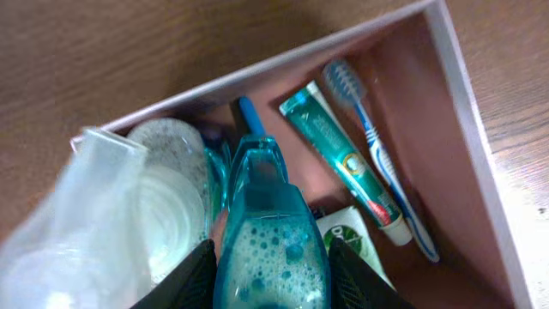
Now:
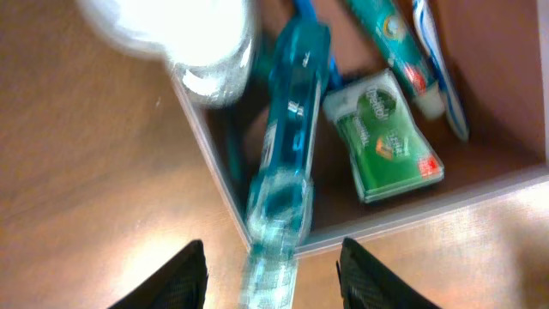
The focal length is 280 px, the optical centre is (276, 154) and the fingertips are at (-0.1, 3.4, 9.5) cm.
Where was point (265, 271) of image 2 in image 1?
out of view
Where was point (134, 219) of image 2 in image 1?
out of view
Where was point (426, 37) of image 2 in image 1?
[385, 169]
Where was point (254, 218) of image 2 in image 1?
out of view
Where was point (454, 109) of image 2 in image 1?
[421, 235]
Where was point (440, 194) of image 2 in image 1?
out of view
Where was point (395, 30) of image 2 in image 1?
[355, 166]
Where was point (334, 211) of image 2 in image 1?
out of view
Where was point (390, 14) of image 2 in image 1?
[349, 152]
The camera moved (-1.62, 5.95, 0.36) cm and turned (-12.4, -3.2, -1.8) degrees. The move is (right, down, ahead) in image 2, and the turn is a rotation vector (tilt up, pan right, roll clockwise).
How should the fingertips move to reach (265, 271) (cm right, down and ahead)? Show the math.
Same point in image 1: out of view, so can't triangulate
Estimated depth ≈ 14.9 cm
Right of the camera = (x − centre x) × depth / focal length = (265 − 276) × 14.9 / 280 = -0.6 cm
Down from the camera = (y − centre y) × depth / focal length = (271 − 154) × 14.9 / 280 = 6.2 cm
From the fingertips = (right, down, depth) − fingertips = (-0.6, 6.2, 14.9) − (-0.1, 3.4, 9.5) = (-0.5, 2.8, 5.4) cm
Would the fingertips close on that exact spot? no
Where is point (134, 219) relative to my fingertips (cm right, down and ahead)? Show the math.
Same point in image 1: out of view, so can't triangulate
Estimated depth ≈ 28.6 cm
Right of the camera = (x − centre x) × depth / focal length = (134 − 276) × 28.6 / 280 = -14.5 cm
Down from the camera = (y − centre y) × depth / focal length = (219 − 154) × 28.6 / 280 = 6.6 cm
From the fingertips = (right, down, depth) − fingertips = (-14.5, 6.6, 28.6) − (-0.1, 3.4, 9.5) = (-14.4, 3.2, 19.1) cm
Would the fingertips close on that exact spot? no
